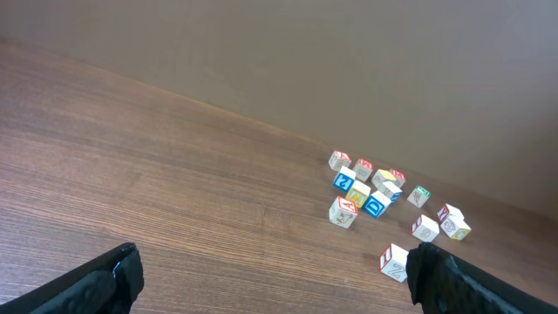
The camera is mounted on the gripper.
How far off is the pale wooden cube @ [343, 213] from the pale bird cube @ [419, 196]?
Answer:
Around 241 mm
How much is the width of the pale wooden cube @ [343, 213]?
Answer:
Around 39 mm
